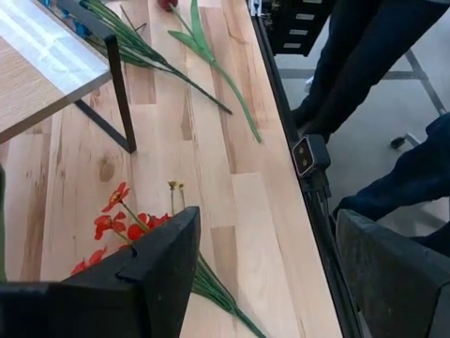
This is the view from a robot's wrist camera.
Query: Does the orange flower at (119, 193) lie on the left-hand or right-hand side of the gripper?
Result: left
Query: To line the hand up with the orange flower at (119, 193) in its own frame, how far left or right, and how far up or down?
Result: left: 14.2cm, then down: 7.4cm
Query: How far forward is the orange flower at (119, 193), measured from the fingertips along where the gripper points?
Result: approx. 19.0cm
